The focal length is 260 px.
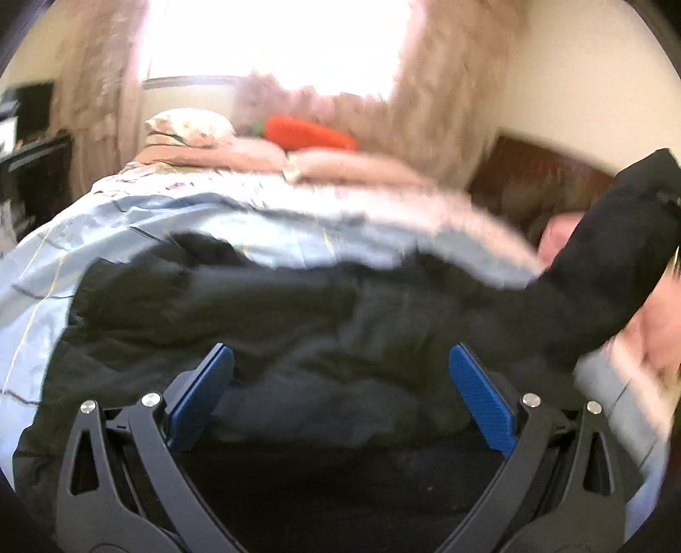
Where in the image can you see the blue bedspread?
(106, 238)

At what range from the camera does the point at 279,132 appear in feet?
3.556

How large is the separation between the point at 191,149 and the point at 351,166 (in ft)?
2.157

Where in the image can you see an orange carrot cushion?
[310, 134]

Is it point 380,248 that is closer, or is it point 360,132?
point 380,248

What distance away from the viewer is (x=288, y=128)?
3.573 feet

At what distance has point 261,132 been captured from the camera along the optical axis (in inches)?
43.01

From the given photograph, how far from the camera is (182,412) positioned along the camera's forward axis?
64mm

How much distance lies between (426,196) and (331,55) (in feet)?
2.889

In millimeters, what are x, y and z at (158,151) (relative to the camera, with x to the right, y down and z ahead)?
(-741, -493, 789)

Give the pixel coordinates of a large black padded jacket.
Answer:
[298,323]

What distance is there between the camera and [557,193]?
70.6 centimetres

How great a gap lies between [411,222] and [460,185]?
106.9 cm

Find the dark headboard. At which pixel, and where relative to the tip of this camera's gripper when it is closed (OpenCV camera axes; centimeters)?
(532,170), offset (112.9, -62.9, 100.7)

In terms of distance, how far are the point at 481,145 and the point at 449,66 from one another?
57.5 centimetres

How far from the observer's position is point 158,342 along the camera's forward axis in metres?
0.156

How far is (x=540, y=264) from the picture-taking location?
71.1 cm

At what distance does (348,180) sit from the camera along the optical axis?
986mm

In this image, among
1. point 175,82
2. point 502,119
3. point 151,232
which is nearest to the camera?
point 151,232

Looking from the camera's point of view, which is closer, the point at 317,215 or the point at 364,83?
the point at 317,215

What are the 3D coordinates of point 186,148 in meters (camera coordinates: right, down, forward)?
(-0.610, -0.490, 0.817)
